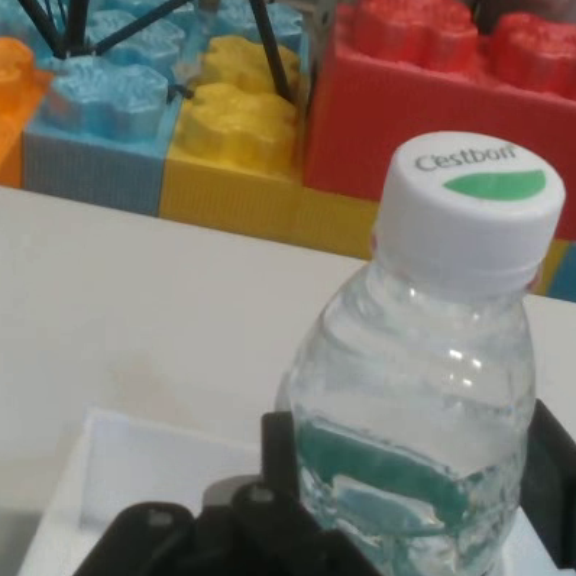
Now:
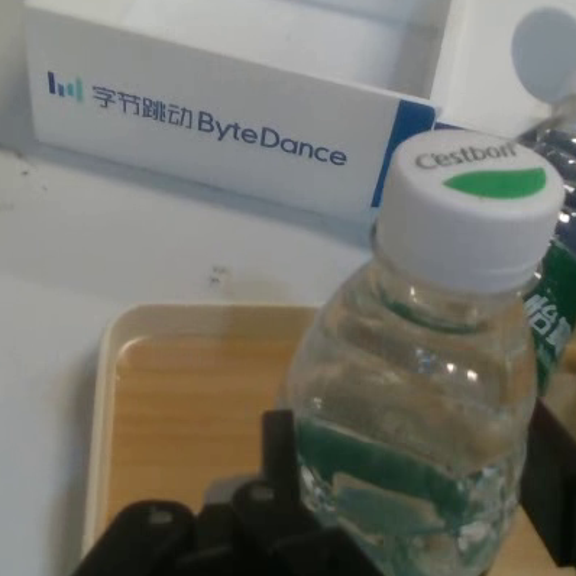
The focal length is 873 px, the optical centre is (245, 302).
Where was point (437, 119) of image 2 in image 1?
out of view
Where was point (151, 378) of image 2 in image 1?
out of view
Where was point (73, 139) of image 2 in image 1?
out of view
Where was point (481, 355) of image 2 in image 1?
moved
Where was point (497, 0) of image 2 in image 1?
out of view
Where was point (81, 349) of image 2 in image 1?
out of view
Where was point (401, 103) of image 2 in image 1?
out of view
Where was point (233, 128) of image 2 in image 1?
out of view
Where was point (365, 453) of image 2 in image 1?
moved
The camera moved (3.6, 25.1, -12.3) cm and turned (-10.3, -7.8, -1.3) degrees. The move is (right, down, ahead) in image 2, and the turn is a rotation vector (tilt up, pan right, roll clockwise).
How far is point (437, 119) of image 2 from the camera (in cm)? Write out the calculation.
Match in image 1: out of view, so can't triangulate
Estimated depth ≈ 39.1 cm
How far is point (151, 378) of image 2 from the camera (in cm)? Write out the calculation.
Match in image 1: out of view, so can't triangulate
Estimated depth ≈ 36.7 cm
